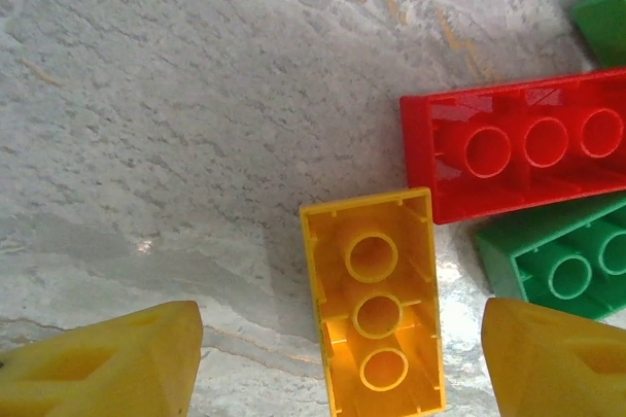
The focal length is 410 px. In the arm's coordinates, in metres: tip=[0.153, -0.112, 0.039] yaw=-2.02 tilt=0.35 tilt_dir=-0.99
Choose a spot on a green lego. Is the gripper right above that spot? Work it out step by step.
Green lego: at (582, 256)
Going straight down, the gripper lands at: (332, 301)
Error right in the image ≈ 0.069 m
Error up in the image ≈ 0.008 m
Image right, in the arm's axes = (cos(yaw), sin(yaw)) = (cos(-2.02), sin(-2.02)) = (-0.434, -0.901)
Image up, in the arm's axes = (-sin(yaw), cos(yaw)) = (0.901, -0.434)
Move = error right · image right + error up · image up = 0.069 · (-0.434, -0.901) + 0.008 · (0.901, -0.434) = (-0.023, -0.066) m
Goal = tip + move = (0.153, -0.112) + (-0.023, -0.066) = (0.130, -0.178) m
Length of the move = √((-0.023)² + (-0.066)²) = 0.070 m
Lined up (within 0.02 m)? 0.070 ≥ 0.02, so no
